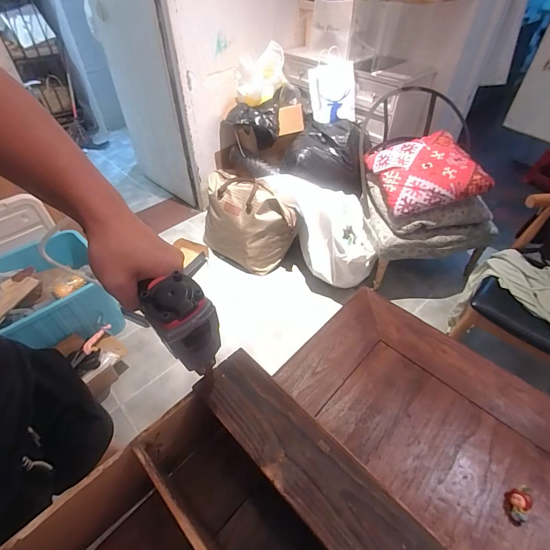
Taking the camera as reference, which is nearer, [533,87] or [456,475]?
[456,475]

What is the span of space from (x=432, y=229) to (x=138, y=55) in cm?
185.1

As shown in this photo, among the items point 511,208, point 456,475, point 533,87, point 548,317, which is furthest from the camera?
point 511,208

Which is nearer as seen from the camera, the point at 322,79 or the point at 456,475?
the point at 456,475

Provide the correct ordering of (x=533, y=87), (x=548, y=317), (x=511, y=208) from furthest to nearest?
(x=511, y=208) → (x=533, y=87) → (x=548, y=317)

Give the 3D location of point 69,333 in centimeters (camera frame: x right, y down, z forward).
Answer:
(-87.2, 24.9, 140.7)

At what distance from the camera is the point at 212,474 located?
500mm

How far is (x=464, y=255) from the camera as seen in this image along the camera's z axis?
183.8cm

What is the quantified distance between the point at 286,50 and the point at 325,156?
32.24 inches

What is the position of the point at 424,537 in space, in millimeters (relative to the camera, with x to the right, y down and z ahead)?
(144, 253, 319)

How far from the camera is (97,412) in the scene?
683 mm

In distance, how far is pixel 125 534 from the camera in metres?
0.47

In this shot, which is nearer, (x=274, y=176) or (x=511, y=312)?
(x=511, y=312)

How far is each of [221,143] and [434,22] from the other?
1211 mm

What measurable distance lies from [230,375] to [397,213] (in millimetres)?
1272

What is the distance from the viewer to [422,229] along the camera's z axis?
5.023 feet

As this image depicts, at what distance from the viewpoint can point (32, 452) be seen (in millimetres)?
468

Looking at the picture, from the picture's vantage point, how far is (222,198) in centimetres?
180.5

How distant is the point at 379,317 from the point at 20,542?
652 mm

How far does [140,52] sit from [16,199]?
1.07 metres

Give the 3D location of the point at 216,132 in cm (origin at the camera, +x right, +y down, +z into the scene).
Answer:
(-34.4, -84.5, 195.8)

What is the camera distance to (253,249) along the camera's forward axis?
177.9cm

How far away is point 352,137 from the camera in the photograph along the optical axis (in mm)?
1751
